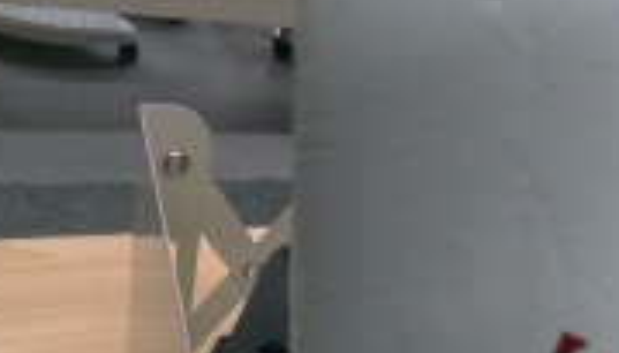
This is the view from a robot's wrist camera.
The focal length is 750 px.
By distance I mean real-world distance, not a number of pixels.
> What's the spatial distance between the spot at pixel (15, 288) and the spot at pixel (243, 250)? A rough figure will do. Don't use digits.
Eighteen centimetres.
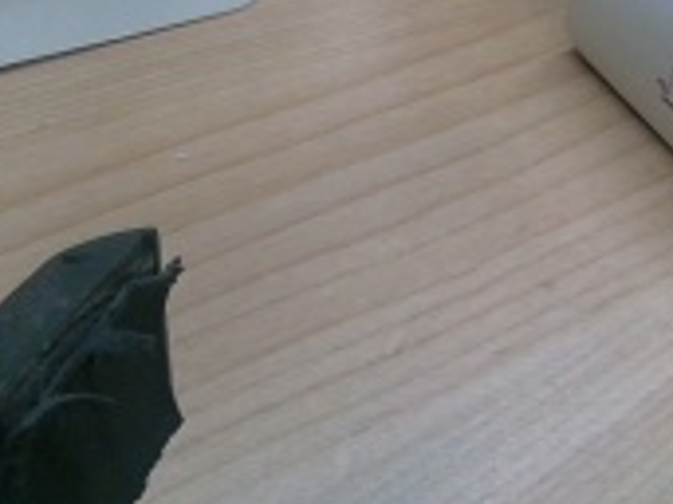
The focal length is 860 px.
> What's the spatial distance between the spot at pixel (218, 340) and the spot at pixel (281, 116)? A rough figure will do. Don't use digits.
Six centimetres.
